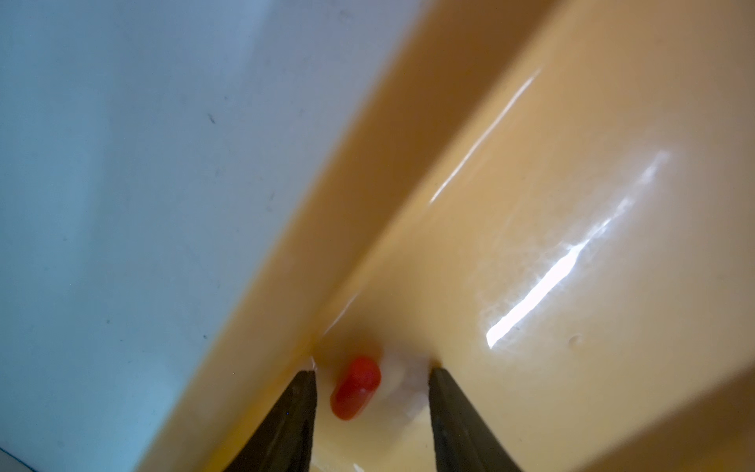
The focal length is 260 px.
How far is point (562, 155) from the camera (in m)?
0.071
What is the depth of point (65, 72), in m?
0.083
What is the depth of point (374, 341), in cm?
9.6
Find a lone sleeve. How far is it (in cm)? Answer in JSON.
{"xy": [355, 393], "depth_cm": 9.4}
